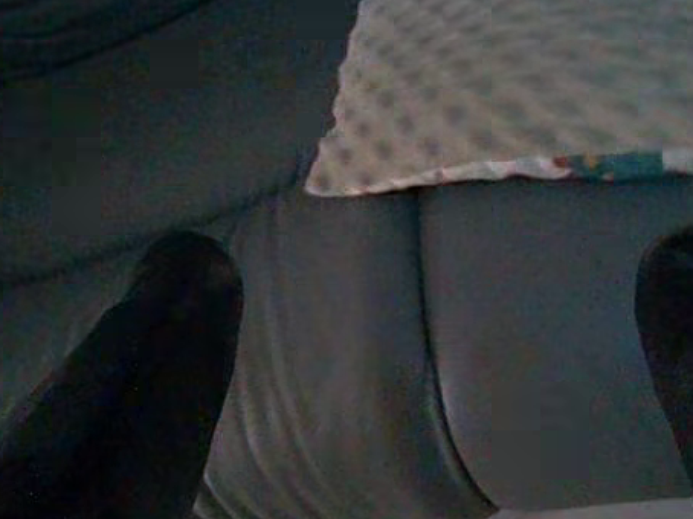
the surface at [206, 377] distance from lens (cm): 8.3
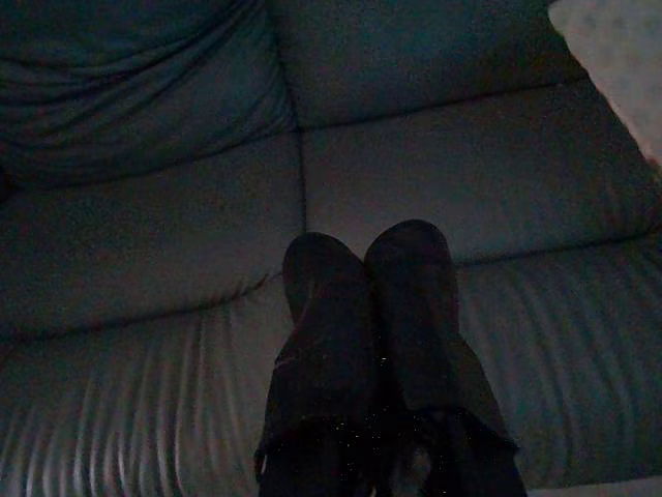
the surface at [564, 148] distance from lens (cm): 52.9
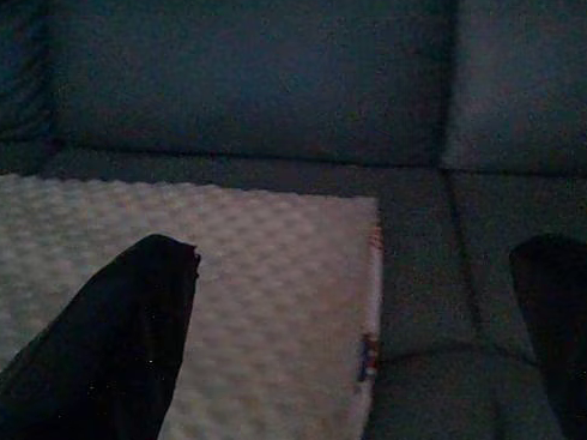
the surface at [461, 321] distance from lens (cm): 42.9
